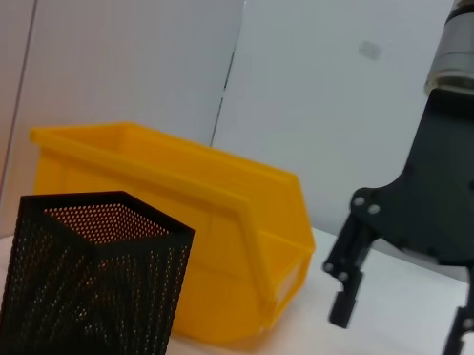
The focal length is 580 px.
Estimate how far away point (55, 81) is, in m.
0.541
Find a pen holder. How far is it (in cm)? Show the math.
Pixel: (91, 291)
Edges: (7, 274), (176, 305)
Size in pixels = sqrt((176 - 7)**2 + (305 - 274)**2) = 172 px
Real size ~ 9.6 cm
Distance from the camera = focal length * real size / size in pixels = 580 * 9.6 / 172 = 32.4 cm
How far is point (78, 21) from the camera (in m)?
0.546
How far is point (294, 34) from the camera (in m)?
0.850
